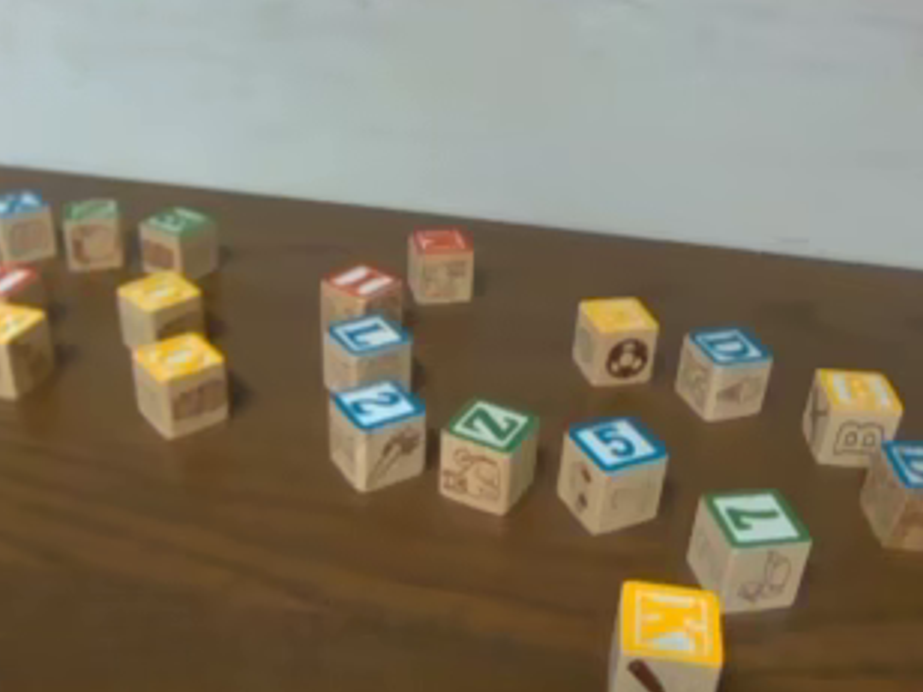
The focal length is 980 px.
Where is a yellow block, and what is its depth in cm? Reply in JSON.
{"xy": [669, 615], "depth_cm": 29.5}
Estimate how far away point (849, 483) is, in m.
0.404
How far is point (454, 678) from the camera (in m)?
0.307
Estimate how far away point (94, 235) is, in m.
0.527
